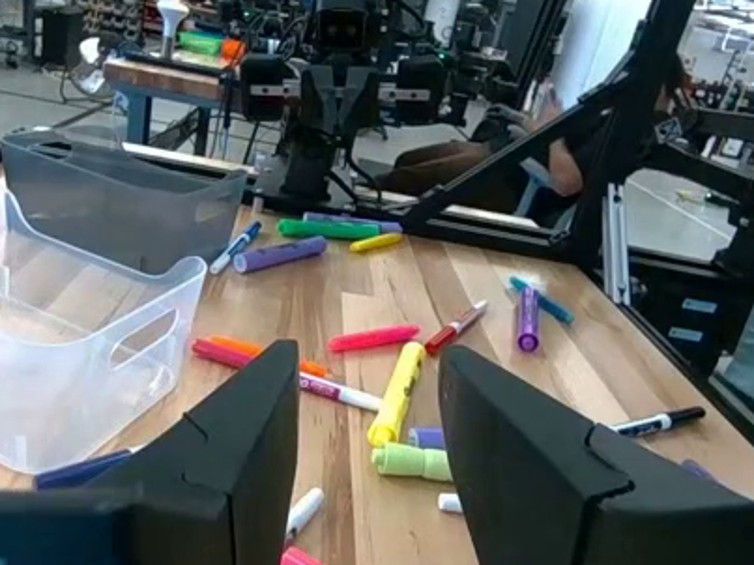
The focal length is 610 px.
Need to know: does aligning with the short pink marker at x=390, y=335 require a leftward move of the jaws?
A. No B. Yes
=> A
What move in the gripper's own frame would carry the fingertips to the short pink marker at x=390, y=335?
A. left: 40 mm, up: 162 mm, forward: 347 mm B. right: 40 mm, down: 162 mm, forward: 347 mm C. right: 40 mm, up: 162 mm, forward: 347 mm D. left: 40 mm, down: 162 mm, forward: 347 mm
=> B
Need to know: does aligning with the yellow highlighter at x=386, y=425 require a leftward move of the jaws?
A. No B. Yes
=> A
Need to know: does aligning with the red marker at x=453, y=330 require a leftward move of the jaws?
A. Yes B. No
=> B
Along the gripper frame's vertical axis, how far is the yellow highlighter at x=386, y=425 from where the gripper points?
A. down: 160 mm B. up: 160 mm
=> A
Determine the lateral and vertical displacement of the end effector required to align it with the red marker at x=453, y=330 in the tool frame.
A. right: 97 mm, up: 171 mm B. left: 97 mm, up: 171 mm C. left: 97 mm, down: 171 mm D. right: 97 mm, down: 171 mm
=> D
